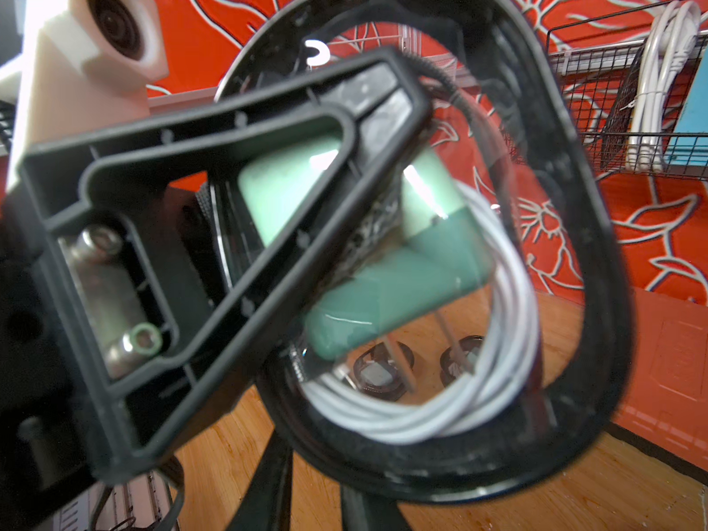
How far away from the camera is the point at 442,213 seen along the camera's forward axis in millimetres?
58

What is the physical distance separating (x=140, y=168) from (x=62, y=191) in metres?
0.02

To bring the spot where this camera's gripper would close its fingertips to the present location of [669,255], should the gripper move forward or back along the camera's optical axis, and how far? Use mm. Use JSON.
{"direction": "forward", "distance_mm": 441}

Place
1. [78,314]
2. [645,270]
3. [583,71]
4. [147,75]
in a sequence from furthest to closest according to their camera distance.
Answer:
[645,270] > [583,71] > [147,75] > [78,314]

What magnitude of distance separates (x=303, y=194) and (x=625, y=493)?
500mm

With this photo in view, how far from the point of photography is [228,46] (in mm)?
424

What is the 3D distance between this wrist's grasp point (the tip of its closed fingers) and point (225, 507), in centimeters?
38.7

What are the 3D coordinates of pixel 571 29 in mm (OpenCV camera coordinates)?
(329, -338, 494)

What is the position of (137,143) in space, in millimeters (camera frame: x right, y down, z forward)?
(-45, -24, 56)

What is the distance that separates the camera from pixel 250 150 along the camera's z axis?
61 mm

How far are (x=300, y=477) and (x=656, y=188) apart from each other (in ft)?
2.16

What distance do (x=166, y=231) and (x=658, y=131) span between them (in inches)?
20.51

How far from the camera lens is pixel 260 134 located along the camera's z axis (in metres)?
0.06

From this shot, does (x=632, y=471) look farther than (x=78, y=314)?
Yes

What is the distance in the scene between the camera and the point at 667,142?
1.223ft

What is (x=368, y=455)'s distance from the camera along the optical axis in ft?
0.23

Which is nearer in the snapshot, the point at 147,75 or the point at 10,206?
the point at 10,206

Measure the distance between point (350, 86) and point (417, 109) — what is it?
14mm

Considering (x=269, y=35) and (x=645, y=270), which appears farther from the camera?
(x=645, y=270)

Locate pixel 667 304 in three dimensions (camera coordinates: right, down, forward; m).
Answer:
(0.476, 0.055, 0.525)

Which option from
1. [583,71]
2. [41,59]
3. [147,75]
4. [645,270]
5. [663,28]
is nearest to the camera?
[41,59]

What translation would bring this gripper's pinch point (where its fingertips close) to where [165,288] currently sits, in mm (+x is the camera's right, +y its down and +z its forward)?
(-29, -44, -36)

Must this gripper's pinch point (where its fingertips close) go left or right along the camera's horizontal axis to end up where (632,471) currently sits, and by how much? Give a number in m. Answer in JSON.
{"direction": "right", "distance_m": 0.325}

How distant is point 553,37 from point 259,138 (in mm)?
647

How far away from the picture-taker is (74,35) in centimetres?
7.5

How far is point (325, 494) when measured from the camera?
0.37 meters

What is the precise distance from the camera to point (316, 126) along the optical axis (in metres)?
0.06
